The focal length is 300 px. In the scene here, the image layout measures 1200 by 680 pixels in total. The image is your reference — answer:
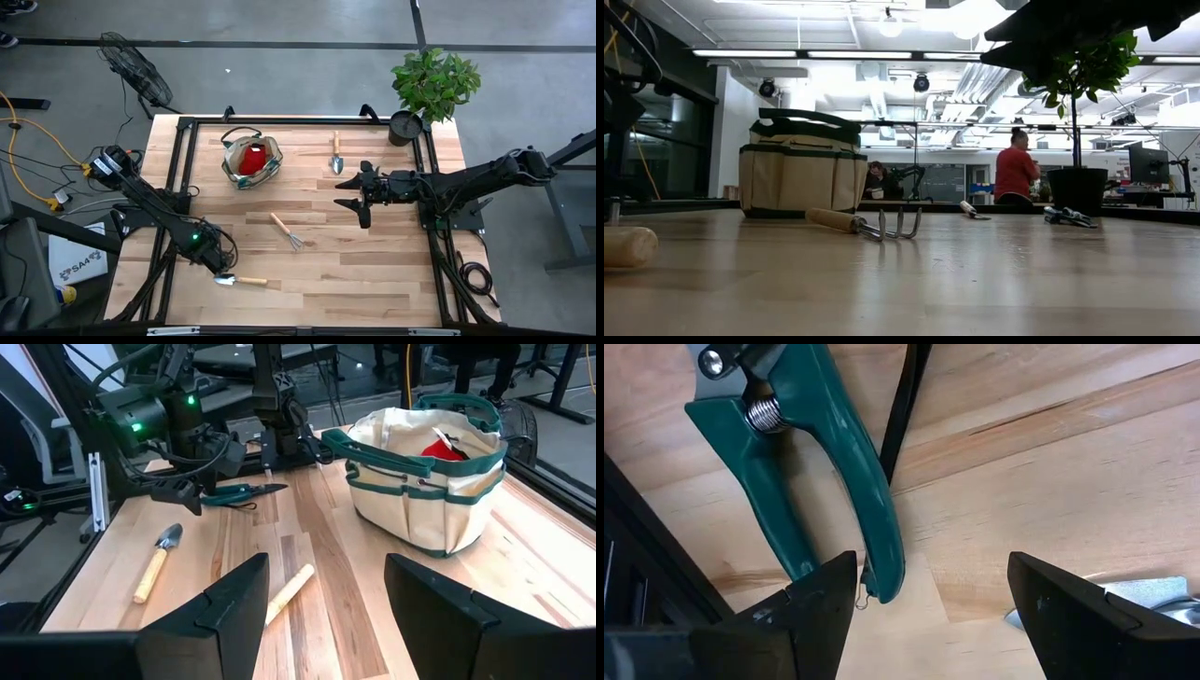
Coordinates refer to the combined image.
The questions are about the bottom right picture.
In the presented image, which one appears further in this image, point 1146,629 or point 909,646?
point 909,646

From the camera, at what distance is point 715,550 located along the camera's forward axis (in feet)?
0.43

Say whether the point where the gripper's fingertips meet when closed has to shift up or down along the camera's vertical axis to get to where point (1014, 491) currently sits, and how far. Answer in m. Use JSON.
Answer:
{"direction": "up", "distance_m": 0.027}

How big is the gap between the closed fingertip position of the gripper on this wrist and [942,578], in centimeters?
2.3

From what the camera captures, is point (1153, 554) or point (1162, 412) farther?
point (1153, 554)

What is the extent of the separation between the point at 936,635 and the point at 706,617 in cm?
11.1

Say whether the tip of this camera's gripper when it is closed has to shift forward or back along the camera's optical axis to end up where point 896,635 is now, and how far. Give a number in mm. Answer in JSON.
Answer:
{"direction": "forward", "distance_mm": 43}

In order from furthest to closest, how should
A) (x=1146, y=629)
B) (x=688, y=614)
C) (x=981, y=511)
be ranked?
(x=688, y=614), (x=981, y=511), (x=1146, y=629)

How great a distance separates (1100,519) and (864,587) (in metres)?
0.10

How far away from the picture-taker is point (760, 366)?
0.273 ft

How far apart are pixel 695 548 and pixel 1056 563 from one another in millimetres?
154

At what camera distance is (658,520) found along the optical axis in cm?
12.4

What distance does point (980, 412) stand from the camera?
94 mm

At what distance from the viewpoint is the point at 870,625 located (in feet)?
0.49

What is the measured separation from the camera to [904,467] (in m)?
0.11

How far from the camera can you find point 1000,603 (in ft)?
0.45

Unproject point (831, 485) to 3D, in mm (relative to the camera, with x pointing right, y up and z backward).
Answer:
(-27, 11, -112)

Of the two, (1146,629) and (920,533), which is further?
(920,533)

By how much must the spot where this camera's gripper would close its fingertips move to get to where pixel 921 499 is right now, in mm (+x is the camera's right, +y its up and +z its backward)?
(-4, 25, -2)

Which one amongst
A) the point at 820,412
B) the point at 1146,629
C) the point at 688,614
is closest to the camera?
the point at 1146,629

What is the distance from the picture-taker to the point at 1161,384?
0.285 feet

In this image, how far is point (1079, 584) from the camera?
7.6cm

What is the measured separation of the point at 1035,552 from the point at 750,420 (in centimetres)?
11.2

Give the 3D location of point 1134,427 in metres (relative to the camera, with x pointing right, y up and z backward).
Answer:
(0.072, 0.027, -0.093)

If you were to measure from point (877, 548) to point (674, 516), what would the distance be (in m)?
0.09

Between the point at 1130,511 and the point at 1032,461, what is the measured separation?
42mm

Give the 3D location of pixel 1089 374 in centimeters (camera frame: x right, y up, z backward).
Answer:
(5.4, 4.1, -8.7)
